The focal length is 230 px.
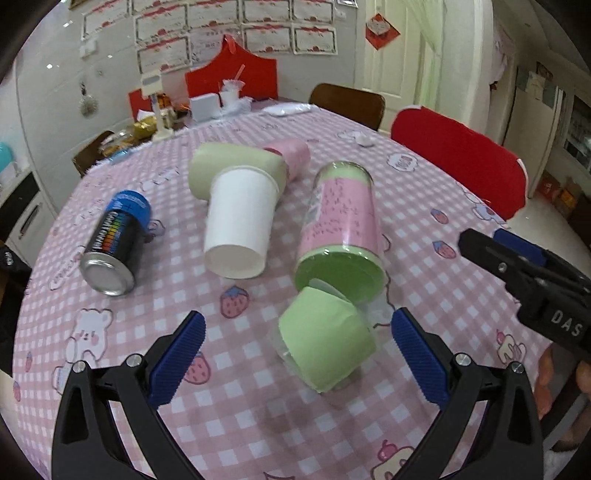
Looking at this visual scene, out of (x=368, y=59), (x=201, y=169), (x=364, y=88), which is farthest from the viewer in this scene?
(x=364, y=88)

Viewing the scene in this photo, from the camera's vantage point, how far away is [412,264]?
21.0 centimetres

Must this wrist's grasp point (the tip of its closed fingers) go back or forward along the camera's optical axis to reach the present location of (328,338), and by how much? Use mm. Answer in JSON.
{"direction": "back", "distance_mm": 21}

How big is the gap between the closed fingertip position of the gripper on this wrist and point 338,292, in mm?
42

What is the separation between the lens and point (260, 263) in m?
0.183

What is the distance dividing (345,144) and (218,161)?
0.300 m

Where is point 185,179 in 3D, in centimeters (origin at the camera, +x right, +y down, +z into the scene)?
(-19.1, -11.6, 34.4)

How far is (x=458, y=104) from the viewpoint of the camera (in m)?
1.318

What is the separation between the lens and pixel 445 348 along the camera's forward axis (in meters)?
0.071

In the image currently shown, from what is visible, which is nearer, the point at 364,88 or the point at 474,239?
the point at 474,239

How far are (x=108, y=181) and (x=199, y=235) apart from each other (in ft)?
1.263

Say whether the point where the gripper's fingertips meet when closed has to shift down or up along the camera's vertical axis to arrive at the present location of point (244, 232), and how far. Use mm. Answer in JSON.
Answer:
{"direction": "up", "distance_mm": 46}

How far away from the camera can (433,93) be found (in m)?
1.418

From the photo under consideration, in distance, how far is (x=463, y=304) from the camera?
0.569 ft

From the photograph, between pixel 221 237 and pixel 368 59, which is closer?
pixel 221 237

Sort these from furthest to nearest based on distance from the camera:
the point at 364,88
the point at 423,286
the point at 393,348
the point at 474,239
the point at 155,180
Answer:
the point at 364,88 → the point at 155,180 → the point at 423,286 → the point at 393,348 → the point at 474,239

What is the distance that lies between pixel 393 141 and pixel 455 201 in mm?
237

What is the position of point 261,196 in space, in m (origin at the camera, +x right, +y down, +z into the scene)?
(-0.032, -0.045, 0.198)

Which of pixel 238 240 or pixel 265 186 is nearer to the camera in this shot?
pixel 238 240

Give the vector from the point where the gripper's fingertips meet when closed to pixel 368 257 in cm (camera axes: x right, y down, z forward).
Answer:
(4.4, -2.8, 0.5)

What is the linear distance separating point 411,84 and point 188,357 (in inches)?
93.08

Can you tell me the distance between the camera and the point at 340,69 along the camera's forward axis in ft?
3.532

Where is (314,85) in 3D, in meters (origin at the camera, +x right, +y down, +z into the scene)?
(0.103, -0.955, 1.099)

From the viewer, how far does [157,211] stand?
282 mm

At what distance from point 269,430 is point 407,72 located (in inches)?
94.55

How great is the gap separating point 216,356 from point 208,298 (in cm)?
5.5
